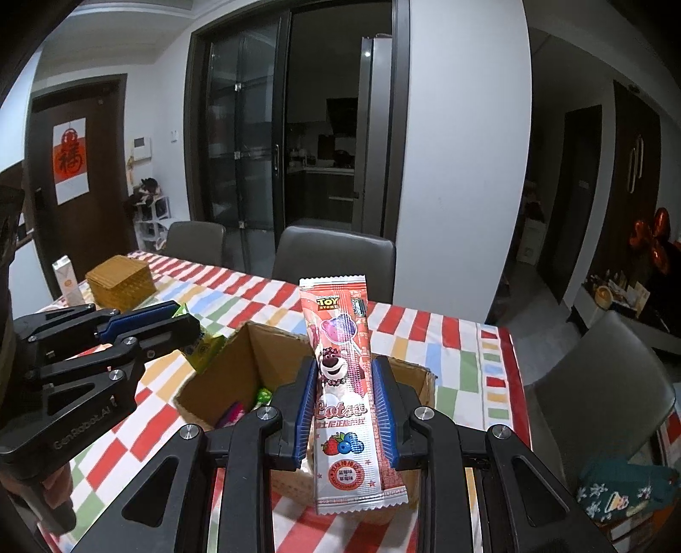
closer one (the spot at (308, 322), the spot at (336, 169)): spot at (308, 322)
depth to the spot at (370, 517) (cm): 19
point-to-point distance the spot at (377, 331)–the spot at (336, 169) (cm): 308
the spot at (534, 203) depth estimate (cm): 261
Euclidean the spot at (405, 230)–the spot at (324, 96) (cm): 280
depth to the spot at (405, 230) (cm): 128
